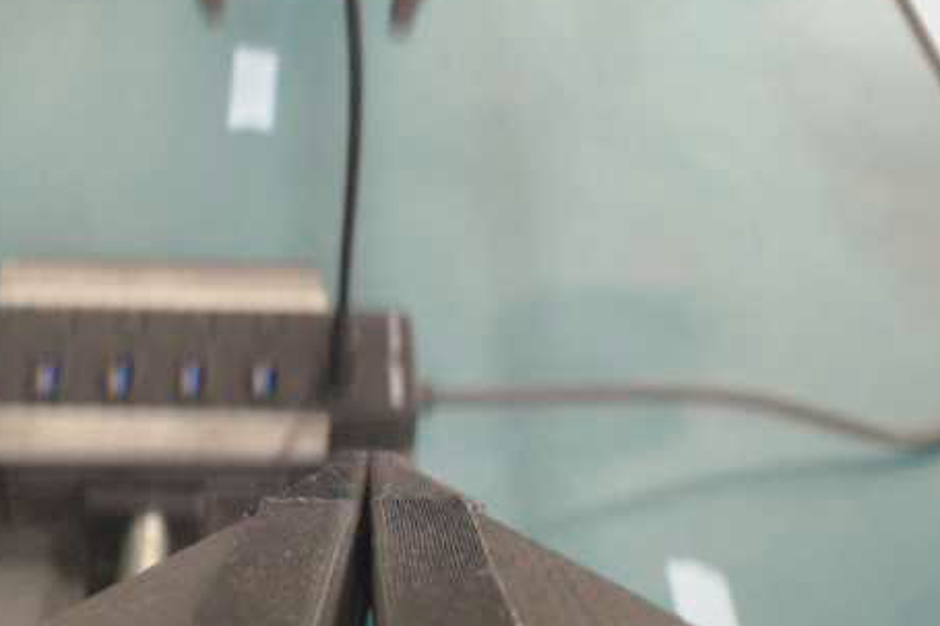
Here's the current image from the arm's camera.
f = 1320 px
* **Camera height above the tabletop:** 34.0 cm.
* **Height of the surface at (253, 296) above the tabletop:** 5.3 cm.
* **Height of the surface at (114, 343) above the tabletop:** 5.6 cm.
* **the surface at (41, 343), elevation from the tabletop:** 5.5 cm.
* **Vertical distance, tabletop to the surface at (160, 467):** 5.2 cm.
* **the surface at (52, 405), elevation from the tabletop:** 5.5 cm.
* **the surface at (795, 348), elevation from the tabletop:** 0.0 cm.
